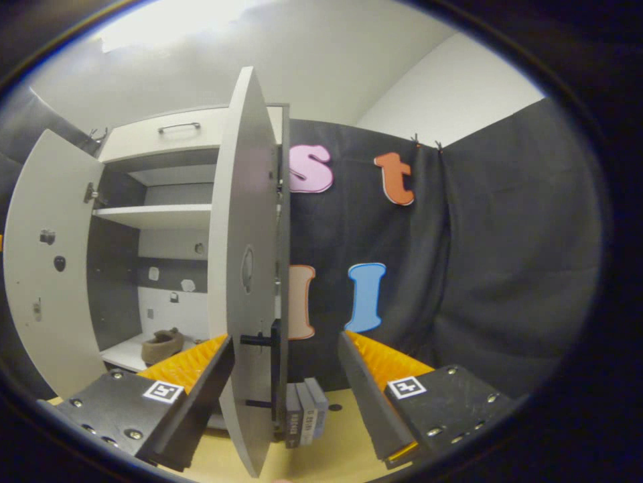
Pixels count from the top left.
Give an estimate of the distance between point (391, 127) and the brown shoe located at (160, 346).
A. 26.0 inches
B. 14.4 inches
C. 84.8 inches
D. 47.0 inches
C. 84.8 inches
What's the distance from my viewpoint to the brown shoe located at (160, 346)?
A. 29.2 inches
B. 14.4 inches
B. 14.4 inches
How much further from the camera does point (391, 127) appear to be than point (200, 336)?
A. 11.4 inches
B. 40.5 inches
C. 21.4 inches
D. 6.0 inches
B. 40.5 inches
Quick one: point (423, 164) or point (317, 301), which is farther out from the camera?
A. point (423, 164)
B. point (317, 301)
A. point (423, 164)
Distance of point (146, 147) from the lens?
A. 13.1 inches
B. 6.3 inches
A. 13.1 inches
